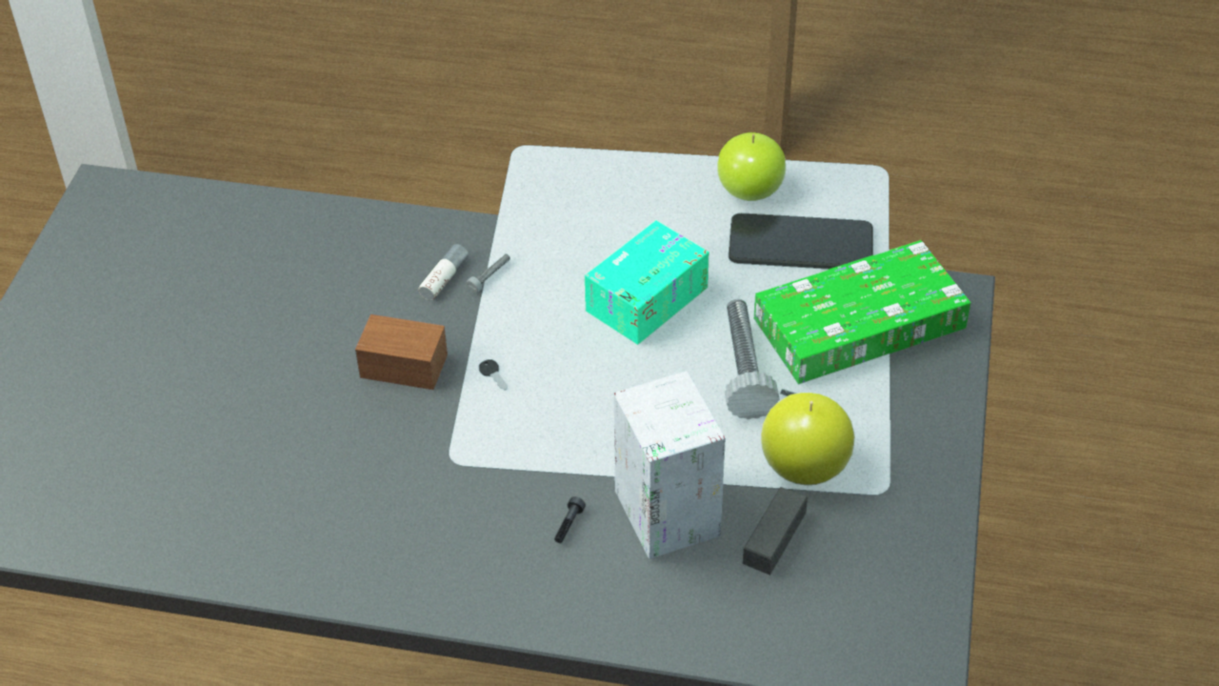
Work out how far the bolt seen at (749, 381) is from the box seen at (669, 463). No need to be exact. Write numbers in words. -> nineteen centimetres
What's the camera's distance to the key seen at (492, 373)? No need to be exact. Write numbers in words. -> one hundred sixty-nine centimetres
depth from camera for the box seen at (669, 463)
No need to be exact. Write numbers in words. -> one hundred forty-six centimetres
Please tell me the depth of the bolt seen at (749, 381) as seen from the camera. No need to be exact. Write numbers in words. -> one hundred sixty-two centimetres
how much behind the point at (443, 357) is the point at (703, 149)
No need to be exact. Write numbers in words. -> one hundred sixty-five centimetres
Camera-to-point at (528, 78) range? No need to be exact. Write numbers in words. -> three hundred forty-nine centimetres
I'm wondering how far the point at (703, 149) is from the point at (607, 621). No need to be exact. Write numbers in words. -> one hundred ninety-four centimetres
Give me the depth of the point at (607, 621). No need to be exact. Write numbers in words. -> one hundred fifty centimetres
